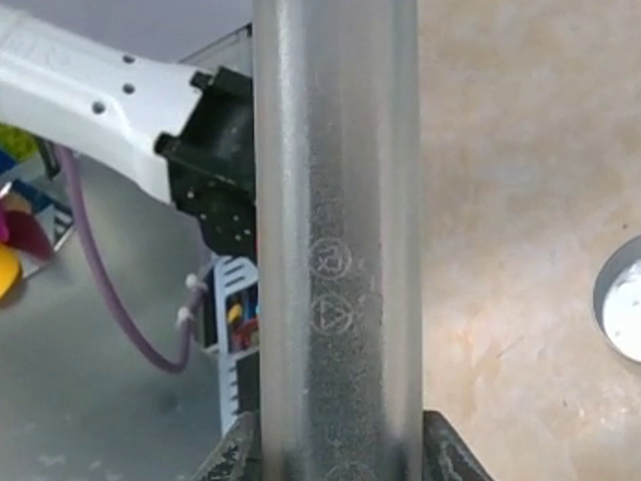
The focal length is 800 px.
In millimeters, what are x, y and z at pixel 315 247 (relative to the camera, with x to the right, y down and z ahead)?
(0, 1, 121)

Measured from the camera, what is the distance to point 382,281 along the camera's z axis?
12.1 centimetres

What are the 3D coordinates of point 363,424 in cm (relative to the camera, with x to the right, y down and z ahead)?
(0.7, 2.8, 12.0)

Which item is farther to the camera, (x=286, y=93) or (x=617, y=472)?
(x=617, y=472)

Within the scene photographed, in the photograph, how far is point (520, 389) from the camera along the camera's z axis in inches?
16.98

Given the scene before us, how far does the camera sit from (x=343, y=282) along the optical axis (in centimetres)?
12.1

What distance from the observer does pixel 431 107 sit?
596 mm

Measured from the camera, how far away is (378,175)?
0.12 meters

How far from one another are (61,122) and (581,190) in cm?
30.8

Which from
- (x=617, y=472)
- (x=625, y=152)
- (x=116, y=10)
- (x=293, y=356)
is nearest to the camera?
(x=293, y=356)

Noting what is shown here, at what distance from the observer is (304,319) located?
121 millimetres

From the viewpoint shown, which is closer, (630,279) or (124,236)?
(630,279)

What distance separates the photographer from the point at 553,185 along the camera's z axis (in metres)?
0.50

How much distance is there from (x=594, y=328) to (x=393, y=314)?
0.34 metres

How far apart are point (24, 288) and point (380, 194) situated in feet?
2.16

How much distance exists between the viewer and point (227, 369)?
545 millimetres

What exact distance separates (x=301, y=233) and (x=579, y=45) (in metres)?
0.49

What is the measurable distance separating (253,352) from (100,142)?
17.1cm

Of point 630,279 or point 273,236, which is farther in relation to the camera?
point 630,279

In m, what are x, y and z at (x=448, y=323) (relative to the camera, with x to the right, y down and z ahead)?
(0.079, 0.051, 0.481)

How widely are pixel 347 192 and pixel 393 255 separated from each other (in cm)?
1.2

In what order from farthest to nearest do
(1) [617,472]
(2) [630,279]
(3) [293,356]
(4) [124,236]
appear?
(4) [124,236] > (2) [630,279] > (1) [617,472] > (3) [293,356]

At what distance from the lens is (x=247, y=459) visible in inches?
4.51
